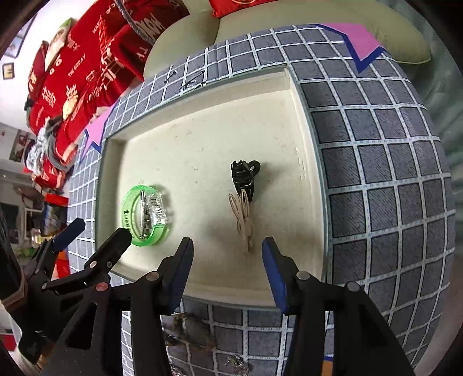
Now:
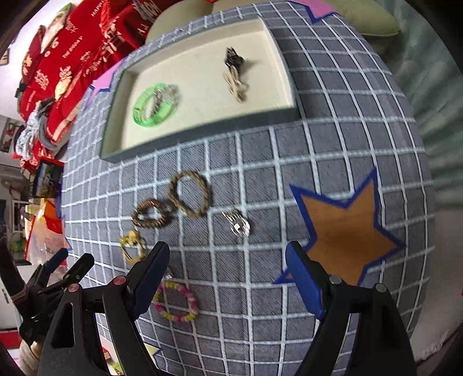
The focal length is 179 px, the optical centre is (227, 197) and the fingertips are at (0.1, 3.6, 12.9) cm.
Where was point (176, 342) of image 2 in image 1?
out of view
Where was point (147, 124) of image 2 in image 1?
[139, 243]
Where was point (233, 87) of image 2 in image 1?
[242, 224]
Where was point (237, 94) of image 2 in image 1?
[247, 241]
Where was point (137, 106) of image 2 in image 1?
[125, 207]
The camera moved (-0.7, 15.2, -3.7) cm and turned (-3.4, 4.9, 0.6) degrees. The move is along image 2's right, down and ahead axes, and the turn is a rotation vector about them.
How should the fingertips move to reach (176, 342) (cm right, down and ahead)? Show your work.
Same point in image 1: out of view, so can't triangulate
Depth: about 19.4 cm
Right of the camera: about -7.6 cm
Down from the camera: about 21.9 cm
From the fingertips = (right, down, depth) - fingertips = (-7.6, 21.9, 19.4) - (0.1, 3.6, 12.9) = (-7.7, 18.3, 6.5) cm
Would closing now pinch that exact spot? no
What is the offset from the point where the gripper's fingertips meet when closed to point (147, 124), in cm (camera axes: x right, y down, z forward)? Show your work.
Same point in image 1: (139, 243)
Lens distortion: too large to triangulate
Depth: about 22.8 cm
Right of the camera: about -11.7 cm
Down from the camera: about -10.7 cm
From the fingertips = (right, down, depth) - fingertips = (-11.7, -10.7, 22.8) - (0.1, 3.6, 12.9) = (-11.8, -14.3, 9.9) cm
Would closing now pinch that exact spot? no
